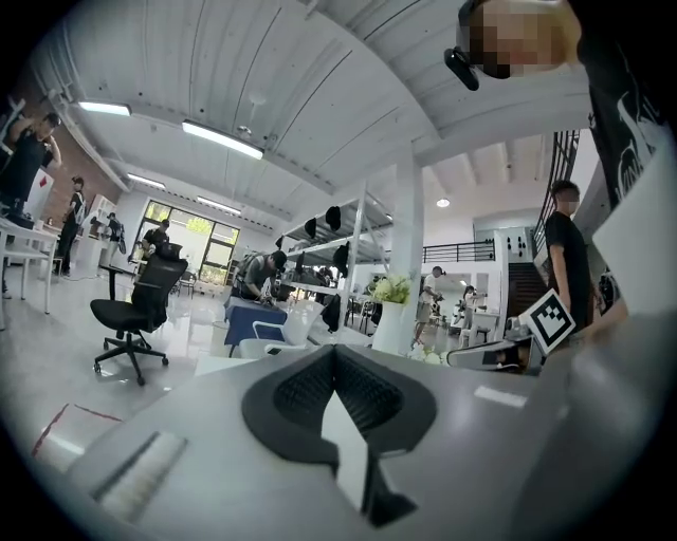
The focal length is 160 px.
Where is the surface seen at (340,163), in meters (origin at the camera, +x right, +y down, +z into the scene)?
(0.077, -1.693, 2.301)

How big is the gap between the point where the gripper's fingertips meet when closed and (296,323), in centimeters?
134.0

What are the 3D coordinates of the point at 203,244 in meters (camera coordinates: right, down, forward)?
(-3.999, -0.715, 4.027)

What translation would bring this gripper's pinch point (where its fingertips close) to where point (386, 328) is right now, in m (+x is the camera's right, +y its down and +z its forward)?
(0.163, 0.147, 0.389)

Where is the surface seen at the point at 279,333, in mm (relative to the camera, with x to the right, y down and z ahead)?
(-587, 693, 1570)

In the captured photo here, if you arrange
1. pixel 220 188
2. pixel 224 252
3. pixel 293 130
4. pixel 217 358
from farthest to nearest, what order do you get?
pixel 224 252
pixel 220 188
pixel 293 130
pixel 217 358

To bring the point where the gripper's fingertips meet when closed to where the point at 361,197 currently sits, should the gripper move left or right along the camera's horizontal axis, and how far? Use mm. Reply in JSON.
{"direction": "right", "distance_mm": 219}

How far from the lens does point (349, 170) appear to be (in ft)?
7.958

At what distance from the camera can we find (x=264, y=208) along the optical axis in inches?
158.95

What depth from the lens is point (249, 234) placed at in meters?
4.568

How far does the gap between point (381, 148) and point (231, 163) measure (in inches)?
110.07

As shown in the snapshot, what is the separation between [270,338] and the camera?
4.925ft

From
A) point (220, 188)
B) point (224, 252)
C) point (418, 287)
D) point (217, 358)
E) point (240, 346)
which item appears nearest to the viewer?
point (217, 358)

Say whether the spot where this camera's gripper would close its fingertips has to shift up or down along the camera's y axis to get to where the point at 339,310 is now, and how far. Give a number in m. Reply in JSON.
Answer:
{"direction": "down", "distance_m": 0.260}

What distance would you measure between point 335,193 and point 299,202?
1282 mm

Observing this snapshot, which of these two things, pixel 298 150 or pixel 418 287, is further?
pixel 298 150

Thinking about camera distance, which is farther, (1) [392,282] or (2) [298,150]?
(2) [298,150]

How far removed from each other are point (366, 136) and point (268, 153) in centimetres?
154.3

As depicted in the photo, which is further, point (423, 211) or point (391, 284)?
point (423, 211)

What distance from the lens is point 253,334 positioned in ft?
5.044

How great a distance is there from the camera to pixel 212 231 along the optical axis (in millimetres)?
4052

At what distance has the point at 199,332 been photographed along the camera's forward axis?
2004 millimetres

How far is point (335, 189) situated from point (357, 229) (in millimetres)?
2023

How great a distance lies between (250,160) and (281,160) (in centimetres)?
73.3

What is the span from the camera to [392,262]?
145.2cm

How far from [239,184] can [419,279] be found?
4145 millimetres

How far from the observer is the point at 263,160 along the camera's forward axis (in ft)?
6.968
